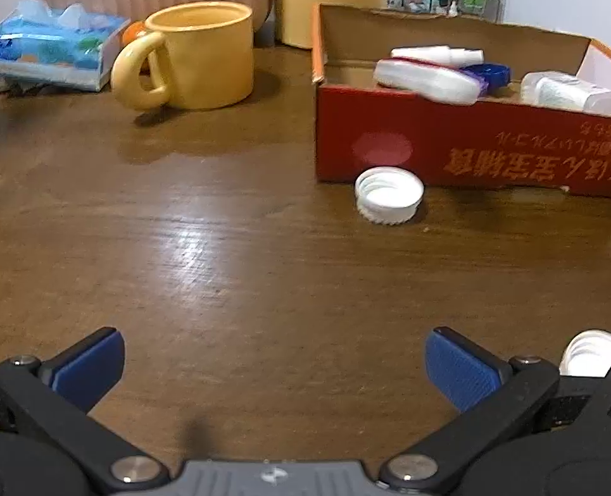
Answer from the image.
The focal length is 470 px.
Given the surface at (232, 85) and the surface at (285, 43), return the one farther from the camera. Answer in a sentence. Between the surface at (285, 43) and the surface at (232, 85), the one that lies farther from the camera is the surface at (285, 43).
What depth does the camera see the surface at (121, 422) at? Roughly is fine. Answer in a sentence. From where the picture was taken, the surface at (121, 422) is about 7 in away.
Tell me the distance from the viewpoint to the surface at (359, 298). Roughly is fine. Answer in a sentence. Seen from the camera, the surface at (359, 298) lies at a depth of 9 in.
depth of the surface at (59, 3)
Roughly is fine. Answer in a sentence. The estimated depth of the surface at (59, 3) from the camera is 18 in.
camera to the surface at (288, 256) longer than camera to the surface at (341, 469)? yes
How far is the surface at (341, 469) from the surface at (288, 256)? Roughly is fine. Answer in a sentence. The real-world distance between the surface at (341, 469) and the surface at (288, 256) is approximately 8 in.
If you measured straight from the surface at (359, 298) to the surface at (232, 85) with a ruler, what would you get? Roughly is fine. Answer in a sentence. The estimated distance from the surface at (232, 85) to the surface at (359, 298) is 9 in.
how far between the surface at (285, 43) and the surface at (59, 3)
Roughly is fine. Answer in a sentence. distance from the surface at (285, 43) to the surface at (59, 3) is roughly 11 in
